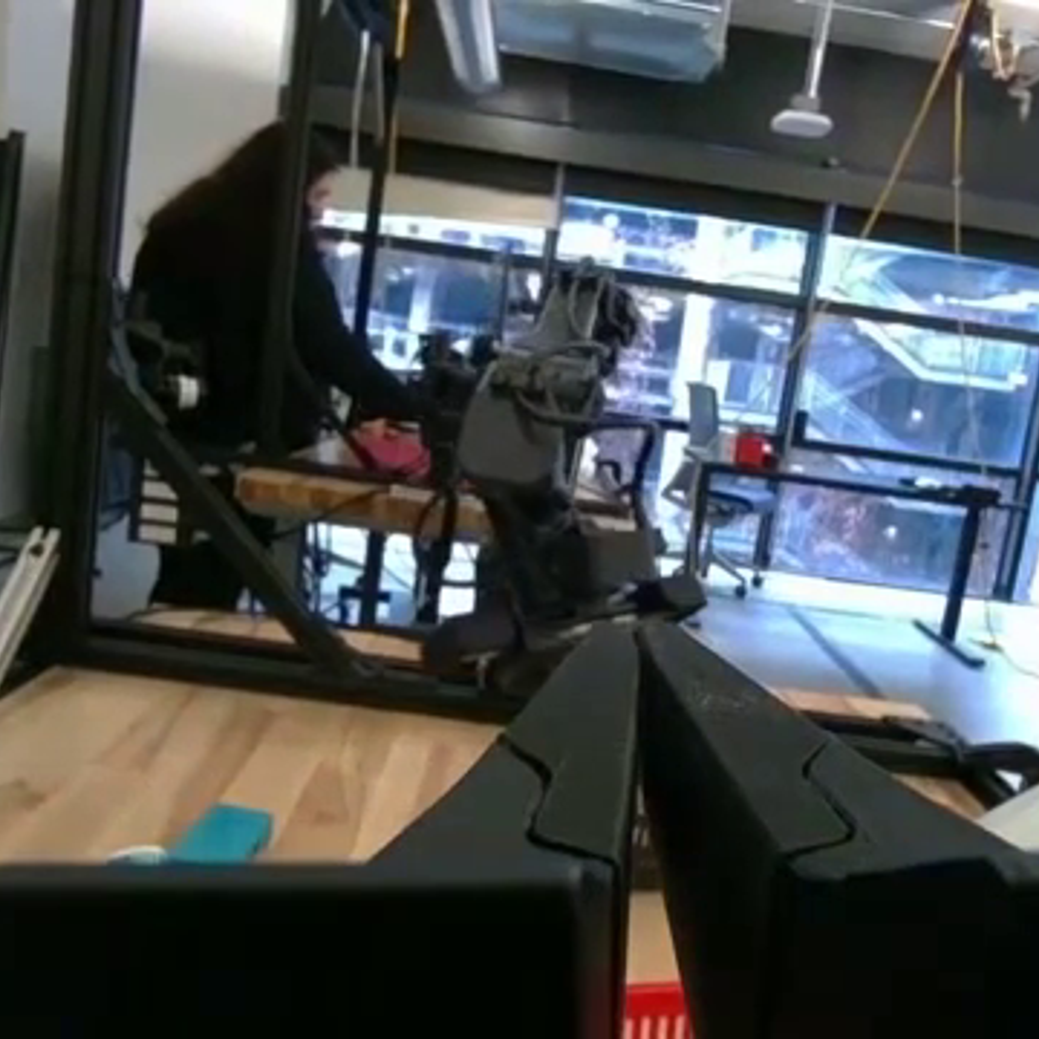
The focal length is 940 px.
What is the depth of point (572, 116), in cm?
428.1
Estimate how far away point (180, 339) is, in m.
1.820
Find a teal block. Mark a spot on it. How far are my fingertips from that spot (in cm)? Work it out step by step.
Where the fingertips would meet: at (654, 671), depth ≈ 10.9 cm
Teal block: at (226, 838), depth ≈ 49.7 cm
Ahead = object depth - fingertip depth = 49.7 - 10.9 = 38.8 cm
Right of the fingertips ≈ -19.0 cm
Down from the fingertips ≈ 15.6 cm
Straight-line distance = sqrt(ahead^2 + right^2 + down^2) = sqrt(38.8^2 + (-19.0)^2 + 15.6^2) = 45.9 cm
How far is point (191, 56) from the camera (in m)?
3.417
